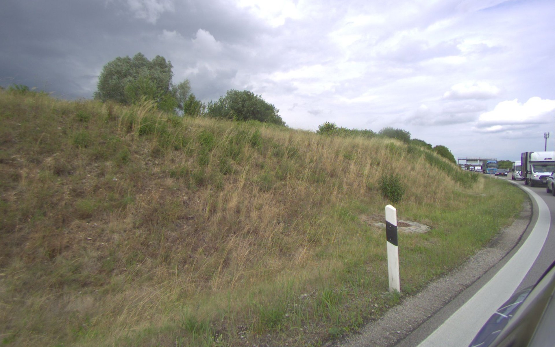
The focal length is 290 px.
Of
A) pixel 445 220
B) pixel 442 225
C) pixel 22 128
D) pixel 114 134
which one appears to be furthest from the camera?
pixel 445 220

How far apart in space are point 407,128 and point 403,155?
184ft

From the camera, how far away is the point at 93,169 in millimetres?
6065

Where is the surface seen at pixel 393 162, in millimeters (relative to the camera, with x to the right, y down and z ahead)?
(6852, -443, 16380)

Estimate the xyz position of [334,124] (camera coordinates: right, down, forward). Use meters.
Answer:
(10.07, -7.38, 47.82)

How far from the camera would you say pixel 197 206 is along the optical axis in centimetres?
622

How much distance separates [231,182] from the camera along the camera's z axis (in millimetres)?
7689

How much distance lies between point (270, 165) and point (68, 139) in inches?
214

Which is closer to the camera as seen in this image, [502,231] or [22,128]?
[22,128]

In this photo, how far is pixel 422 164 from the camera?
76.1ft

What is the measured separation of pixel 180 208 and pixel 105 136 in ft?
8.78

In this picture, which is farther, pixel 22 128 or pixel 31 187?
pixel 22 128

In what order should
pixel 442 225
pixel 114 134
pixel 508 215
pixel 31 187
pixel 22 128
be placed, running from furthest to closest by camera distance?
pixel 508 215 → pixel 442 225 → pixel 114 134 → pixel 22 128 → pixel 31 187

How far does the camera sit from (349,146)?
15.4 m

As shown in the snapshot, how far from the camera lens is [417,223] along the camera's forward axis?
8.38 m

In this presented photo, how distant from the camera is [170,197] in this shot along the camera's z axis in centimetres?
617

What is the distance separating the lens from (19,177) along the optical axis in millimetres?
5087

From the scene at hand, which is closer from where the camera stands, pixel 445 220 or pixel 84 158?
pixel 84 158

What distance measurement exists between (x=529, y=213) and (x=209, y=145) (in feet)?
39.1

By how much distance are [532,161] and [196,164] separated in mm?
32776

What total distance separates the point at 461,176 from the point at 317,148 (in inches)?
754

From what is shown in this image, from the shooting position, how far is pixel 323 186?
9992mm

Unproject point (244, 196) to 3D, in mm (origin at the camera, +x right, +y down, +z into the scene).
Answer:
(-759, 638, 7306)
